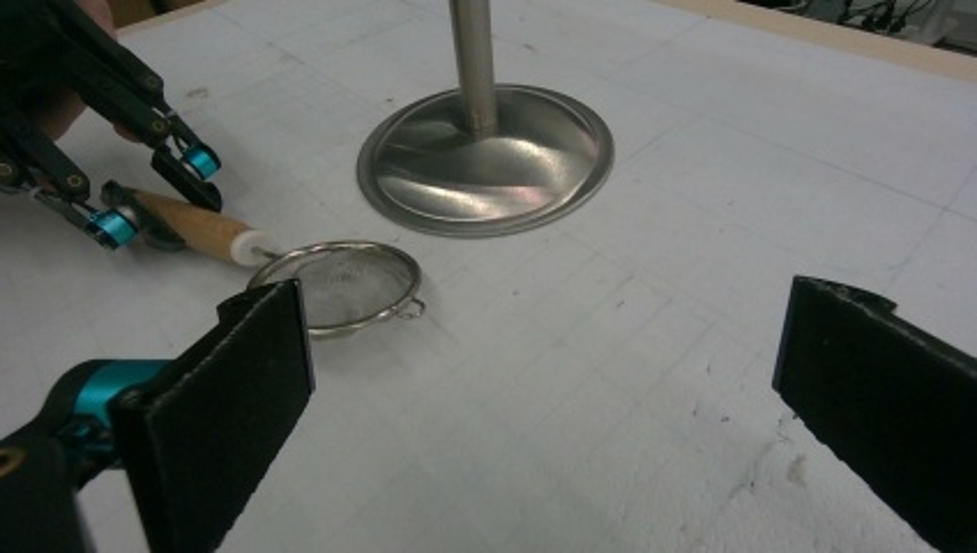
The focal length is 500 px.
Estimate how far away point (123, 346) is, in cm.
21.7
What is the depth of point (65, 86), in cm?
23.8
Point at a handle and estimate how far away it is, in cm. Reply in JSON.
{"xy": [215, 233], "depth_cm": 23.2}
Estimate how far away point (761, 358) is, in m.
0.188
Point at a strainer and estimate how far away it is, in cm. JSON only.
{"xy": [358, 275], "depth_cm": 22.6}
